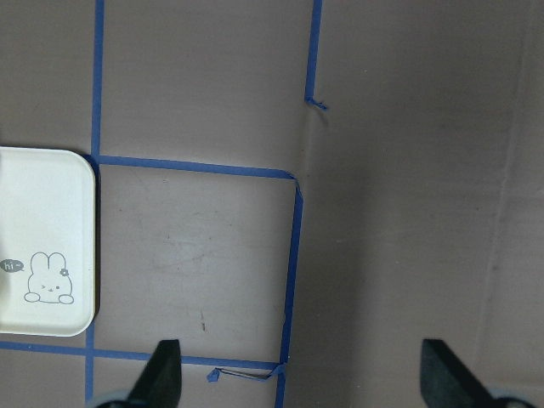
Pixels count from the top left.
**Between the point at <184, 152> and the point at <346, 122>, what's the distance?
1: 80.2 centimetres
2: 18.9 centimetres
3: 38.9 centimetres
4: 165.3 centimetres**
2: 18.9 centimetres

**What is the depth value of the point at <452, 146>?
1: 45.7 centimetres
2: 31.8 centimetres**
1: 45.7 centimetres

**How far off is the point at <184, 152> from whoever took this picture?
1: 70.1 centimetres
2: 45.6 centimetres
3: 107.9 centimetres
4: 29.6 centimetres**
2: 45.6 centimetres

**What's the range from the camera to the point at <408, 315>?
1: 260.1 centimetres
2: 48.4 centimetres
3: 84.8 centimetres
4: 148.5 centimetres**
2: 48.4 centimetres

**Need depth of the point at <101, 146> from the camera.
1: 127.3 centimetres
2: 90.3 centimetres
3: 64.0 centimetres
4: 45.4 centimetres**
4: 45.4 centimetres

